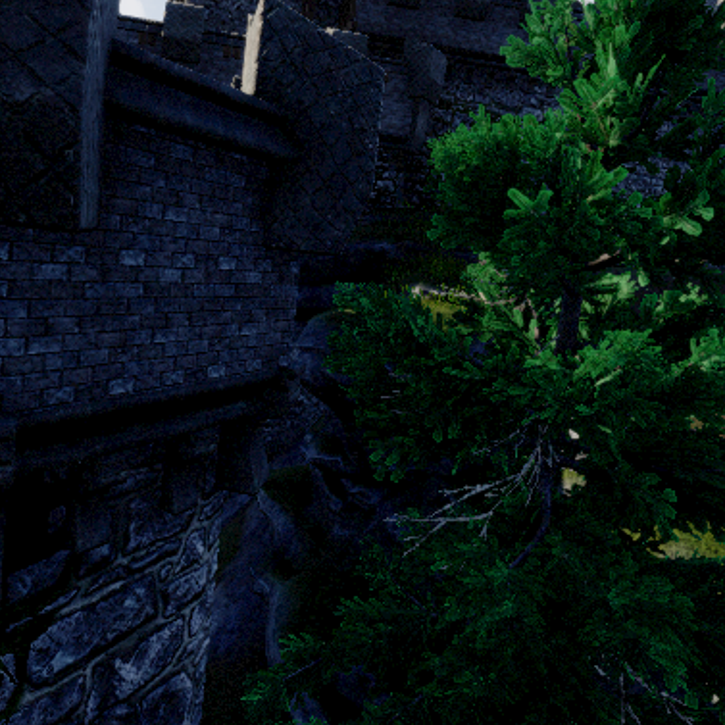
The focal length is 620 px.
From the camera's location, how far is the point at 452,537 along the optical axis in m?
7.76

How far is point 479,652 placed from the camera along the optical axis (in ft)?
14.8

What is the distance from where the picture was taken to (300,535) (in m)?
16.6

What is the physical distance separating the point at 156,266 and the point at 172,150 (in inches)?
35.1

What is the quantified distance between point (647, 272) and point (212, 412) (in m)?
3.99

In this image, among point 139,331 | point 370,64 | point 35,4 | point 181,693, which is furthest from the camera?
point 181,693

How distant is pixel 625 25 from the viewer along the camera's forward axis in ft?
16.6

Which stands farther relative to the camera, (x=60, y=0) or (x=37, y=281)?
(x=37, y=281)

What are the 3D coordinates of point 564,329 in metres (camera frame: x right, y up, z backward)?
(1.88, 0.34, -6.18)

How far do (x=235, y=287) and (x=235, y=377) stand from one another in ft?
2.80

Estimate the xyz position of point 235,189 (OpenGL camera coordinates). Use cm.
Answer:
(-111, 151, -513)

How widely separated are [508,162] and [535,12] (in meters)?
1.76

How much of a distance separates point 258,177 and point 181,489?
301 cm

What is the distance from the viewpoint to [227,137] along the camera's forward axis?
4628mm

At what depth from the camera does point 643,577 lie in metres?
6.21

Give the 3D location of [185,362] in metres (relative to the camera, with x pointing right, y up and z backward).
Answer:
(-1.49, 0.01, -5.03)

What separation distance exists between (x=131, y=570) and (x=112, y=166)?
3698 millimetres

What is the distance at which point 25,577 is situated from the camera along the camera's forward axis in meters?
4.64

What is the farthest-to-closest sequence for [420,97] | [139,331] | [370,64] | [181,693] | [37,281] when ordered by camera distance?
[420,97] → [181,693] → [370,64] → [139,331] → [37,281]

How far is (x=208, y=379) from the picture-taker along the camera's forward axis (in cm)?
533

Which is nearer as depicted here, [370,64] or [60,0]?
[60,0]

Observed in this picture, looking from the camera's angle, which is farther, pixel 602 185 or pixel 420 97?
pixel 420 97

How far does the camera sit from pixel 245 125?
16.1 feet
